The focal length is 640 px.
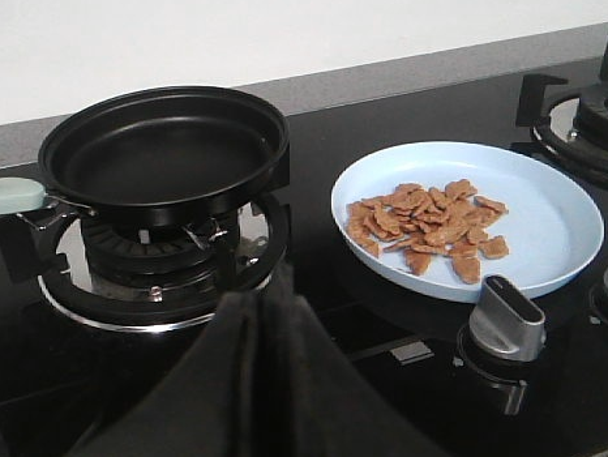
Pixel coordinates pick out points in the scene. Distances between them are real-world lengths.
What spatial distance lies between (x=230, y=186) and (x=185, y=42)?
347mm

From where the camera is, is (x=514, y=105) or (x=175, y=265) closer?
(x=175, y=265)

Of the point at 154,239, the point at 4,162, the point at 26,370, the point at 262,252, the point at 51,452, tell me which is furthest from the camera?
the point at 4,162

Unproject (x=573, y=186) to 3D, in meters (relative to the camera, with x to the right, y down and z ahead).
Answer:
(0.197, -0.032, 0.482)

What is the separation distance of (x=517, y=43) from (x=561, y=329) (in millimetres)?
514

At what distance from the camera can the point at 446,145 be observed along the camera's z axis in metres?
0.534

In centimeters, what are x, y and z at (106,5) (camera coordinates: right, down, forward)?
(-19.3, -21.8, 60.9)

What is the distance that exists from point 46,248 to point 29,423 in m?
0.119

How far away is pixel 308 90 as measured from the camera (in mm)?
701

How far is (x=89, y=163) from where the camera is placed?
44.2cm

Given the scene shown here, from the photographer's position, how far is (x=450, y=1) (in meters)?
0.756

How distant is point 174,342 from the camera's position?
0.388m

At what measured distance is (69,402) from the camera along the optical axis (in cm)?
35.6

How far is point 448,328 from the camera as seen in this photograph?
0.398 meters

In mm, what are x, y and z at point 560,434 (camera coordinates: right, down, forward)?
(130, 104, 342)

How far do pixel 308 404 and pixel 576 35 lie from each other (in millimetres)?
862

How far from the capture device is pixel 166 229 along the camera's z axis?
0.407m

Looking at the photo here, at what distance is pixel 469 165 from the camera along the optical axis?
530mm

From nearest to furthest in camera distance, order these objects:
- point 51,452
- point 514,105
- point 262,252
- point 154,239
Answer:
point 51,452 → point 154,239 → point 262,252 → point 514,105

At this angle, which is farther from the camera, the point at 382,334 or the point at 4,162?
the point at 4,162

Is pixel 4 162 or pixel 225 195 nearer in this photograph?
pixel 225 195

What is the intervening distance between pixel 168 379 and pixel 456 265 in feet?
1.192

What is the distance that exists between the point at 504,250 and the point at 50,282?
30.4cm
